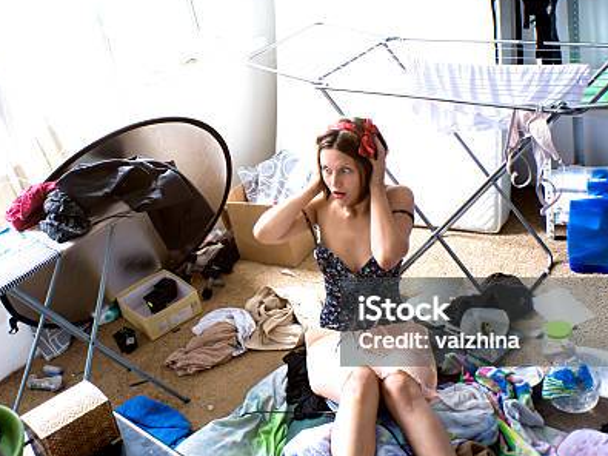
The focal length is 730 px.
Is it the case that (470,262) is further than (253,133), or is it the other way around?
(253,133)

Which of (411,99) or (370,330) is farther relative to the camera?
(411,99)

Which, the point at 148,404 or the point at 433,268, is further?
the point at 433,268

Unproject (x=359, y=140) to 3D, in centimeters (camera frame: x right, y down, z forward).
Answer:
(14, -22, 186)

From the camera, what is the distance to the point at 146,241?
8.28 feet

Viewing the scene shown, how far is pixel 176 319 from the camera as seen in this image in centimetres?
277

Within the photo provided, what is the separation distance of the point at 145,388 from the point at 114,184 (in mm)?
830

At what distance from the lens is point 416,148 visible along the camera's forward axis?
10.1ft

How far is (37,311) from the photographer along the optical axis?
83.1 inches

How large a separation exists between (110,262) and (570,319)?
1547 mm

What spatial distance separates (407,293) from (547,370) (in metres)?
0.67

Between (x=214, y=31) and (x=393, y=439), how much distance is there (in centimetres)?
210

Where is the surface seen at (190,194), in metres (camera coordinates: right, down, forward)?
(-0.34, -0.10, 2.15)

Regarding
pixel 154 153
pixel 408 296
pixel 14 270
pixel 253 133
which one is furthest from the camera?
pixel 253 133

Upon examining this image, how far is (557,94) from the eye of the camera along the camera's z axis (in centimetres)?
240

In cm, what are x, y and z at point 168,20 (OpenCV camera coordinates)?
(-57, -87, 303)

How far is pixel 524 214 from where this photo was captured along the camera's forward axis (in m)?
3.10

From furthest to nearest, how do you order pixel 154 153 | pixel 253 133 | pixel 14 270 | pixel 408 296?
1. pixel 253 133
2. pixel 408 296
3. pixel 154 153
4. pixel 14 270

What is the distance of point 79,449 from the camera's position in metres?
1.15

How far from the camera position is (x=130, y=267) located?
2.57 metres

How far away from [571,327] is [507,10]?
1.19 meters

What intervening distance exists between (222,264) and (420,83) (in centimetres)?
112

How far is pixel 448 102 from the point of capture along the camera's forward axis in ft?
7.29
